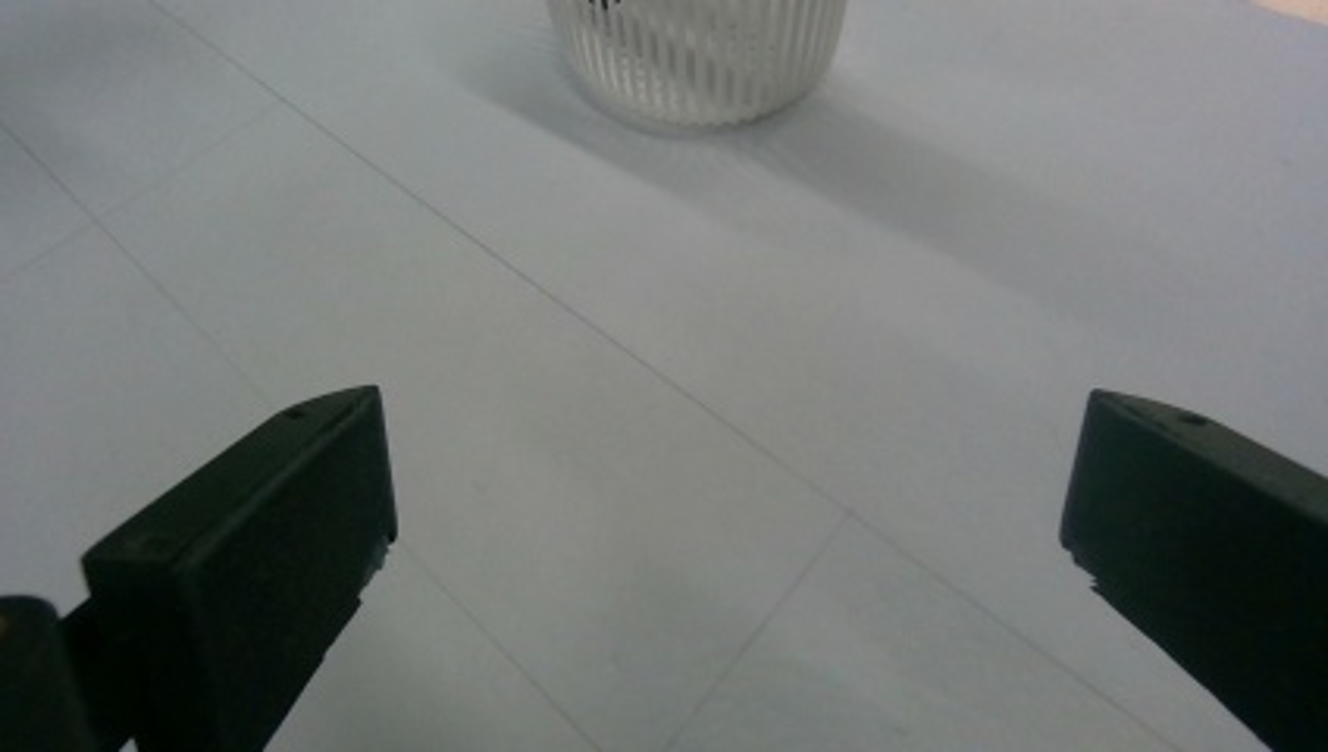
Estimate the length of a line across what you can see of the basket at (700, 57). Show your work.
True size ≈ 10.9 cm
Edge pixels: (565, 65), (828, 65)
Apparent size = 828 − 565 = 263 px
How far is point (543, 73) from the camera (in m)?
0.306
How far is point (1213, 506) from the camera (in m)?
0.071
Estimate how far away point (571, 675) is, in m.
0.182
